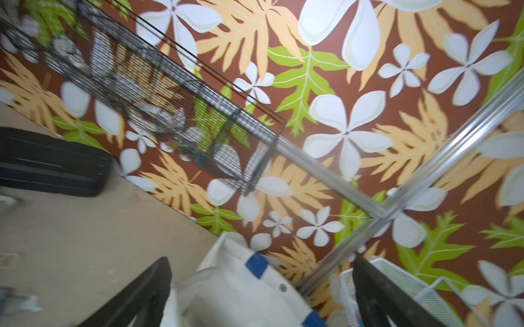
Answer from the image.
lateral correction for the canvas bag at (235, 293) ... Left.
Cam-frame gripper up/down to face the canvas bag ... Down.
